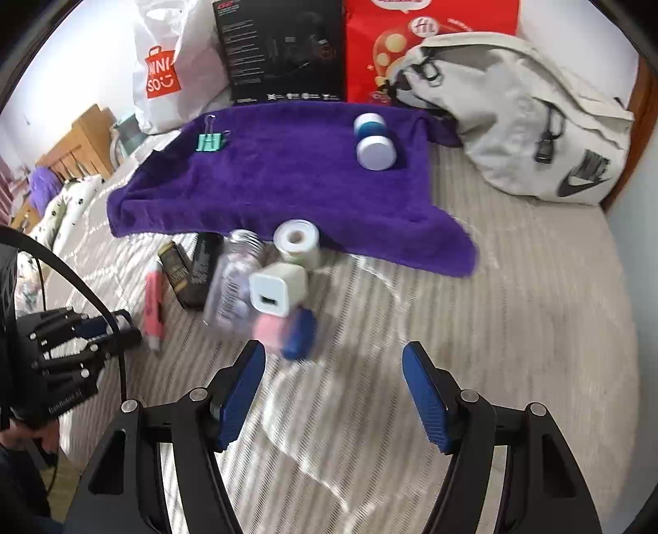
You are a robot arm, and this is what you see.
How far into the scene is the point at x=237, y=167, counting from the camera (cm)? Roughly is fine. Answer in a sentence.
It's about 26 centimetres away.
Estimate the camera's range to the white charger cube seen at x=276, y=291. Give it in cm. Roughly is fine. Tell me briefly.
Depth: 15 centimetres.
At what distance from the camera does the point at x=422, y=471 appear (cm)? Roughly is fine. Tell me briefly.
Depth: 12 centimetres.
